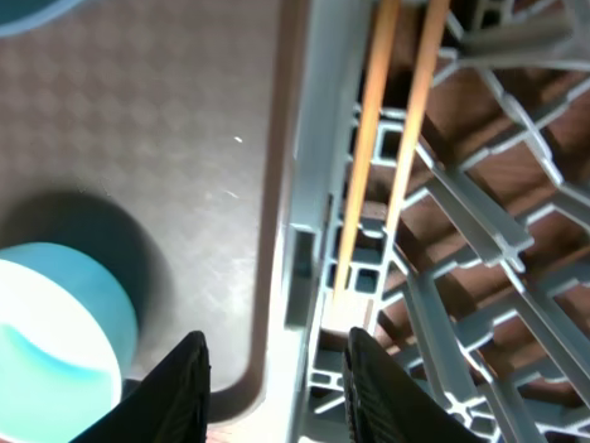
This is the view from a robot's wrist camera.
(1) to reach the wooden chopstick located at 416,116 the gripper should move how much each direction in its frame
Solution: right: 60 mm, up: 38 mm, forward: 98 mm
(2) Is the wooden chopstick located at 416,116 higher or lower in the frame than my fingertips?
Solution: higher
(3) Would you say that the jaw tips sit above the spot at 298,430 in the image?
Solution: yes
